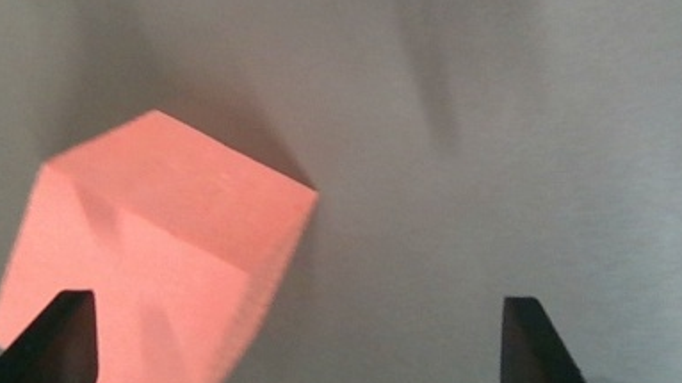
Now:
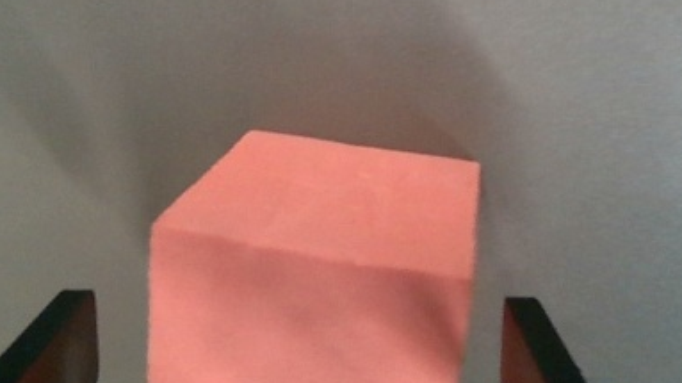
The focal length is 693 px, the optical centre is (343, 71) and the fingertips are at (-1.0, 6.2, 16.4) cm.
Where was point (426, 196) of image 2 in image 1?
[259, 207]
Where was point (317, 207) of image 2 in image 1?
[172, 188]
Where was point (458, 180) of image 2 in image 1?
[291, 203]
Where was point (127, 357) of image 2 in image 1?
[6, 250]
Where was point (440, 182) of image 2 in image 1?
[277, 200]
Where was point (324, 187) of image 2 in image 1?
[186, 174]
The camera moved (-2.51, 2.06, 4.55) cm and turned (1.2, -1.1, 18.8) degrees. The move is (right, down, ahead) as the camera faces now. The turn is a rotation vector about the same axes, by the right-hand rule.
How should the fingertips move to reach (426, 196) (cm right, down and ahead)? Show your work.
In image 1: (259, 207)
Lens distortion: small
Without the rotation = (259, 207) rotated by (-1.2, 1.1, -18.8) degrees = (323, 239)
Disparity in x = 323 - 426 = -103 px
Pixels from centre = 323 - 343 = -20 px
Depth = (focal length * move right - pixels from centre * move ahead) / disparity = (693 * (-2.51) - (-20) * 4.55) / (-103) = (-1739.43 - (-91)) / (-103) = -1648.43 / (-103) = 16.0 cm
Right of the camera = (x - centre x) * depth / focal length = (426 - 343) * 16.0 / 693 = 1.9 cm
Down from the camera = (y - centre y) * depth / focal length = (196 - 71) * 16.0 / 693 = 2.9 cm
Offset = (right, down, depth) - fingertips = (1.9, 2.9, 16.0) - (-1.0, 6.2, 16.4) = (2.9, -3.3, -0.4) cm
Between the fingers? no
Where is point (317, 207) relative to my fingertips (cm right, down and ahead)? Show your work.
In image 1: (172, 188)
Lens distortion: small
Without the rotation = (172, 188) rotated by (-1.2, 1.1, -18.8) degrees = (234, 249)
Disparity in x = 234 - 317 = -83 px
Pixels from centre = 234 - 343 = -109 px
Depth = (focal length * move right - pixels from centre * move ahead) / disparity = (693 * (-2.51) - (-109) * 4.55) / (-83) = (-1739.43 - (-495.95)) / (-83) = -1243.48 / (-83) = 15.0 cm
Right of the camera = (x - centre x) * depth / focal length = (317 - 343) * 15.0 / 693 = -0.6 cm
Down from the camera = (y - centre y) * depth / focal length = (207 - 71) * 15.0 / 693 = 2.9 cm
Offset = (right, down, depth) - fingertips = (-0.6, 2.9, 15.0) - (-1.0, 6.2, 16.4) = (0.4, -3.3, -1.4) cm
Between the fingers? no
